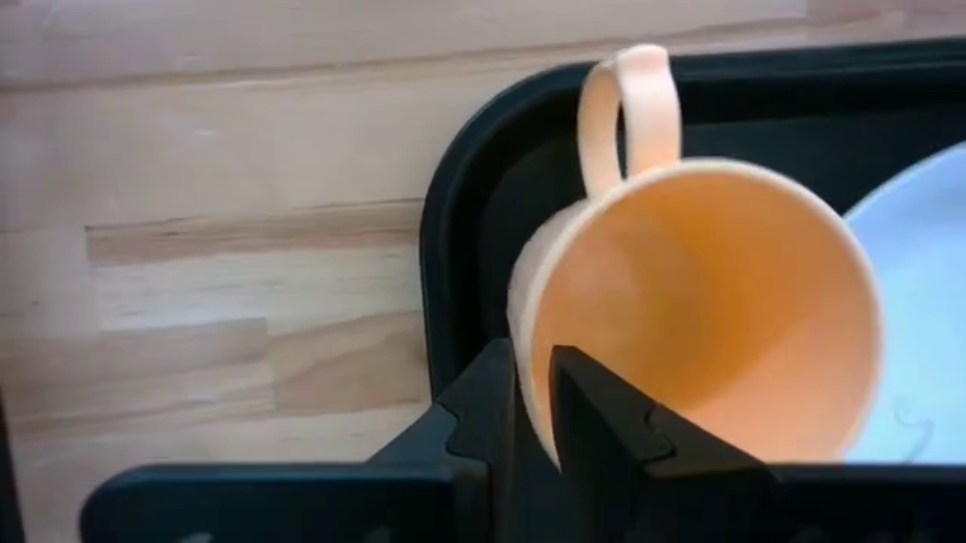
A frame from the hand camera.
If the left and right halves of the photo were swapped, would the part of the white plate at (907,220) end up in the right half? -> no
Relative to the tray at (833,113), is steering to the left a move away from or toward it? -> away from
